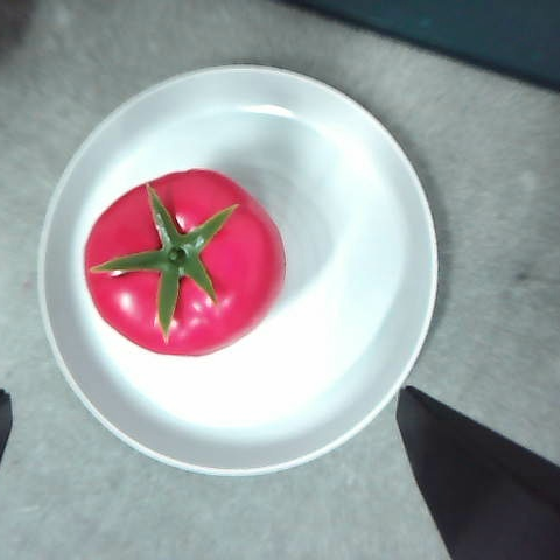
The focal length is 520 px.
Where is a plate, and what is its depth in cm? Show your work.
Location: (263, 405)
Endpoints: (238, 67), (238, 474)
Span in pixels = 474 - 67 = 407 px
Real span ~ 18.4 cm
Distance from the camera = focal length * real span / span in pixels = 520 * 18.4 / 407 = 23.5 cm
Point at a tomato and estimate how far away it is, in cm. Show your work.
Location: (186, 256)
Endpoints: (118, 331), (251, 197)
Span in pixels = sqrt((251 - 118)**2 + (331 - 197)**2) = 189 px
Real span ~ 7.4 cm
Distance from the camera = focal length * real span / span in pixels = 520 * 7.4 / 189 = 20.4 cm
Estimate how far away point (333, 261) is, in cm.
24.1
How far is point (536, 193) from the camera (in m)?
0.223
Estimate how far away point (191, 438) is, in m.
0.248
